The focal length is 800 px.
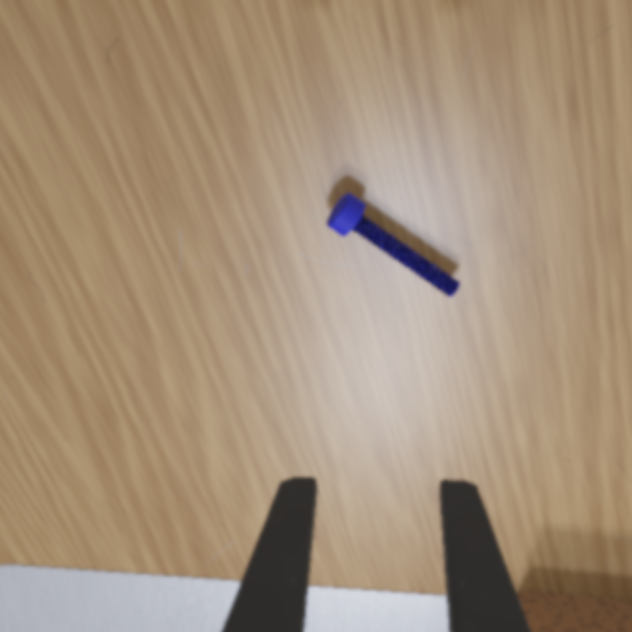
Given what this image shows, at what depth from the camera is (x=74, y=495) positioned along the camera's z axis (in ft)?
1.002

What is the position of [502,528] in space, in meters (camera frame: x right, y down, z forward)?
(0.069, 0.079, 0.295)

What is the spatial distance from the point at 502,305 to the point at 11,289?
153mm

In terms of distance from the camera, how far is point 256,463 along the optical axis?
0.288 m

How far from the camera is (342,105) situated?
0.702 feet

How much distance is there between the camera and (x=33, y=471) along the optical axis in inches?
11.82

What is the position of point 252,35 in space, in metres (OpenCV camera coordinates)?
(-0.016, -0.072, 0.206)

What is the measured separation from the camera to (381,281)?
24.3 centimetres

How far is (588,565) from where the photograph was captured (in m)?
0.302

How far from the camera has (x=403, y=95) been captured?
211mm

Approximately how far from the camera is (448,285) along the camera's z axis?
232 mm
